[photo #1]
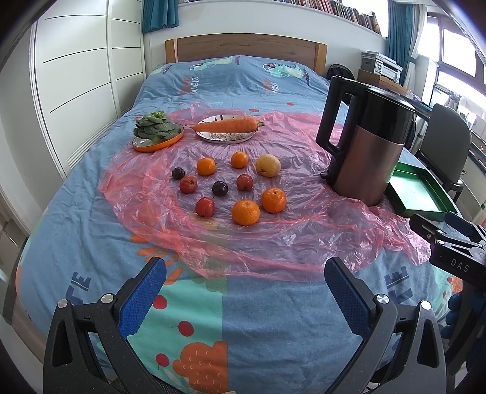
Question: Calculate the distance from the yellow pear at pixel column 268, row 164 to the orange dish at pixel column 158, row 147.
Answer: 31.4cm

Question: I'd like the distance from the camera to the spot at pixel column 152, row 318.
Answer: 18.7cm

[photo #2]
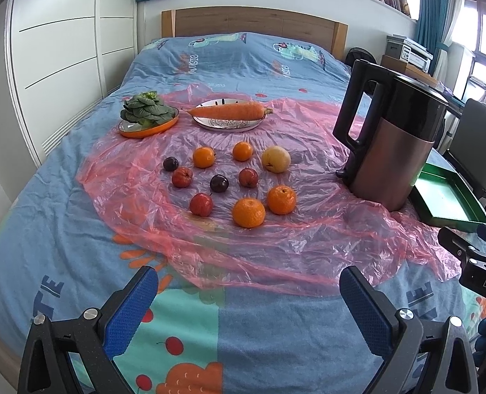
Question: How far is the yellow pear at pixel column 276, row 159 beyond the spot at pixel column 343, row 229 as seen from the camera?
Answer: 7.8cm

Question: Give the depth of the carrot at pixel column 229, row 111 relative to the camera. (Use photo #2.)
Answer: 50.2cm

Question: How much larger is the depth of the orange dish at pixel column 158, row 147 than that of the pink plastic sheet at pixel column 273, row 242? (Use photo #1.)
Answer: 19.3cm

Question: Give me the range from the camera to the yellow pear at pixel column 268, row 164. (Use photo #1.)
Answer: 37.4cm

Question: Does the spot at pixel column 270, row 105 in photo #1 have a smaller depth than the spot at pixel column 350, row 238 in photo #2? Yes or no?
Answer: no

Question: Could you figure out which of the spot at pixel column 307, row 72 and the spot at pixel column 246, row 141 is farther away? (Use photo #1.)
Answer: the spot at pixel column 307, row 72

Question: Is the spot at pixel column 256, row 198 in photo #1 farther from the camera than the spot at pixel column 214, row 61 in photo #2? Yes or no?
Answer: no

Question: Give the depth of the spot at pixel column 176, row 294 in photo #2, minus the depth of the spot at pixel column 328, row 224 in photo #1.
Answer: -8.0cm

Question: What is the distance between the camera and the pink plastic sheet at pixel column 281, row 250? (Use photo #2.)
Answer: 26.4cm

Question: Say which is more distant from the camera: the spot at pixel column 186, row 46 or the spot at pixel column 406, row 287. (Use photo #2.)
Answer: the spot at pixel column 186, row 46

